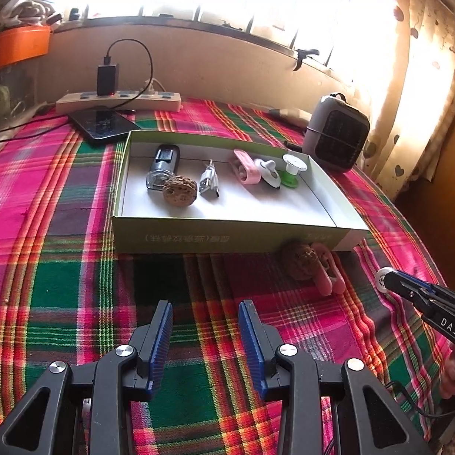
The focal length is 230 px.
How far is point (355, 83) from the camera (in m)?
0.41
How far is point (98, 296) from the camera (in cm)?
13.7
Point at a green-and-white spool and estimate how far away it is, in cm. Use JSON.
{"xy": [294, 170], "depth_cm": 26.0}
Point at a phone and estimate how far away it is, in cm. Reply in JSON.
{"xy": [103, 125], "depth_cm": 27.8}
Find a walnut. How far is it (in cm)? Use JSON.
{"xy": [179, 190], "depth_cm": 18.6}
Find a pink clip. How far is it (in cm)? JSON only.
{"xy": [244, 167], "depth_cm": 23.7}
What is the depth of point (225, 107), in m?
0.49
